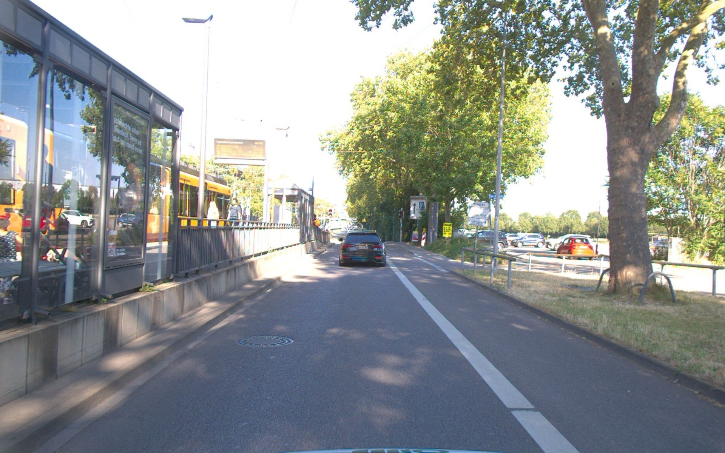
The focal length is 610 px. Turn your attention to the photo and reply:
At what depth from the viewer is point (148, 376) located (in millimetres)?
6065

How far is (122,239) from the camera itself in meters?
7.19

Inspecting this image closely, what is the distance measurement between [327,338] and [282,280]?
361 inches

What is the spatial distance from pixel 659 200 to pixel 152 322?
33762mm

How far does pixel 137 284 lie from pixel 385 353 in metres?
3.24

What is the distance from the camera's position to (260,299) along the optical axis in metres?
12.8

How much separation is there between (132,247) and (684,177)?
3354 cm

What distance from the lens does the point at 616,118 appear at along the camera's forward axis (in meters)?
14.8

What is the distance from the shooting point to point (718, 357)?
6.98 meters

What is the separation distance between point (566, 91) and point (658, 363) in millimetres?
15948

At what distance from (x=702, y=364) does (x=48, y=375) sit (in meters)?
6.33

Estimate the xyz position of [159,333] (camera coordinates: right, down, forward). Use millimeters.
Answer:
(-2657, 1342, 7752)

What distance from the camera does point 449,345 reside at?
791 centimetres

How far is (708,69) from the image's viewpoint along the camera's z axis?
19613 mm

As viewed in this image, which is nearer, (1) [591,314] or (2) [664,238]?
(1) [591,314]

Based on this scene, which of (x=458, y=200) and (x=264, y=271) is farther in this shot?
(x=458, y=200)

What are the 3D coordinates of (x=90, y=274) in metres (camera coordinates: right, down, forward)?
(-2.96, 0.52, 6.49)

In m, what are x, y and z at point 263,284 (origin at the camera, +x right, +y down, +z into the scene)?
(-2.52, 1.41, 14.63)

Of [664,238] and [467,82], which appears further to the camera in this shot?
[664,238]

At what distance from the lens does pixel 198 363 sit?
21.8ft

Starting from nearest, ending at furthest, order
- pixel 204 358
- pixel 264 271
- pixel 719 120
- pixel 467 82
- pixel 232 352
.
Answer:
pixel 204 358 → pixel 232 352 → pixel 264 271 → pixel 467 82 → pixel 719 120

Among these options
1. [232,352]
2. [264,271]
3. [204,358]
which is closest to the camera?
[204,358]

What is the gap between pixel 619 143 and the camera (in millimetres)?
14171
